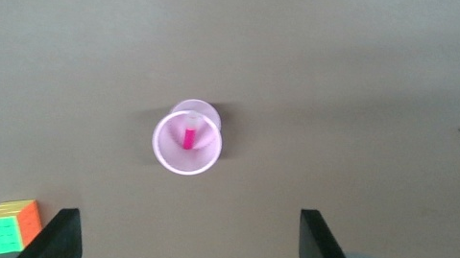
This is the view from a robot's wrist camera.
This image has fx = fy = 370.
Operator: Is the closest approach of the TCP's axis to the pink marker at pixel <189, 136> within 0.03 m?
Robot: no
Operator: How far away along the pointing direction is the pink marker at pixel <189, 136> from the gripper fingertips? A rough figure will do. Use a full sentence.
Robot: The approach depth from the fingertips to the pink marker at pixel <189, 136> is about 0.41 m.
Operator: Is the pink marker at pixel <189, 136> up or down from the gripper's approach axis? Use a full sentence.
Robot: In the gripper's own frame, pointing straight at the pink marker at pixel <189, 136> requires the gripper to move down.
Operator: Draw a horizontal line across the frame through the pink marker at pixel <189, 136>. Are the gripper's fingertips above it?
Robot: No.
